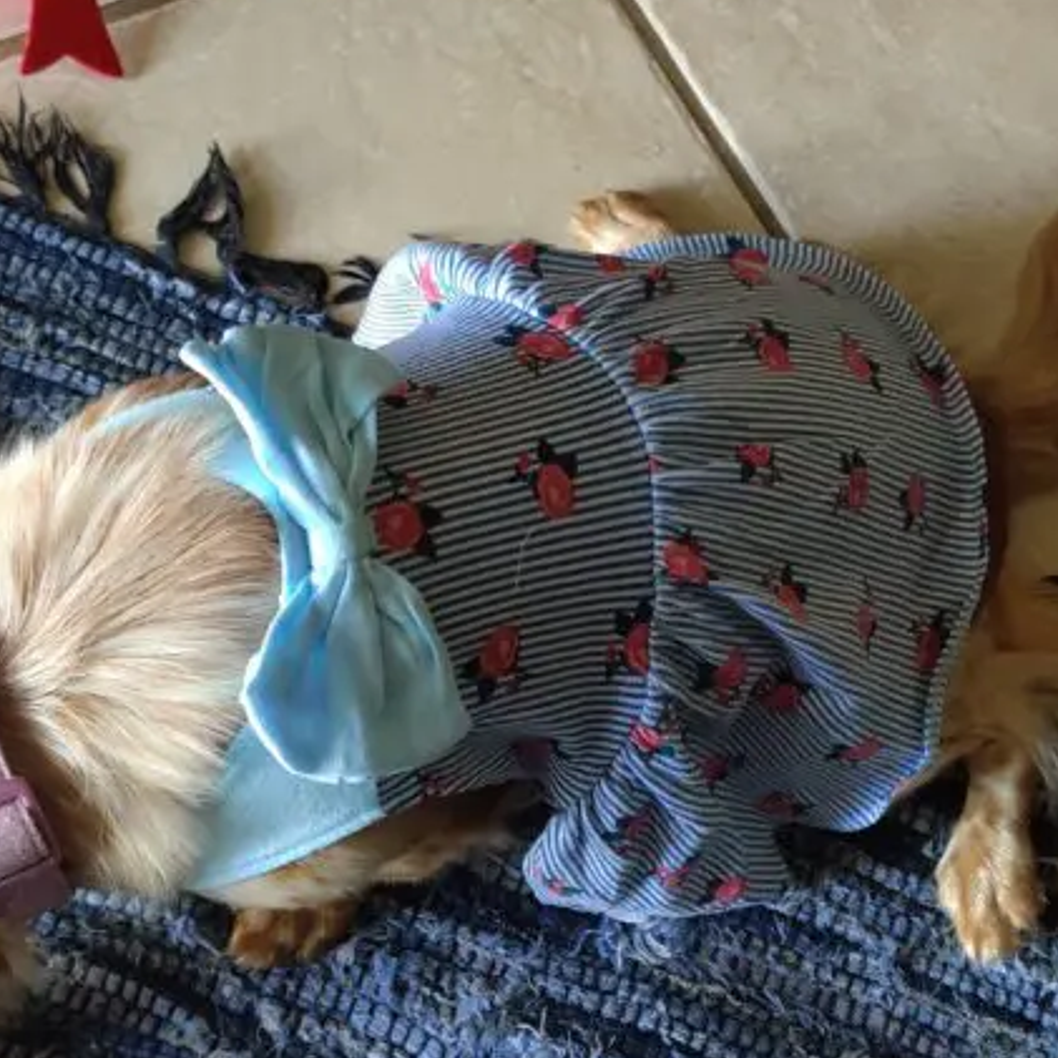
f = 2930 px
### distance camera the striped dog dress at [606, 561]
99.3 cm

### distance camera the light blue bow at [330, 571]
92.1 cm

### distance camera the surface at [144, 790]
95.4 cm

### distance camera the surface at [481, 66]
136.2 cm

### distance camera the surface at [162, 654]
94.4 cm

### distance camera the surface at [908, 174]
135.7 cm

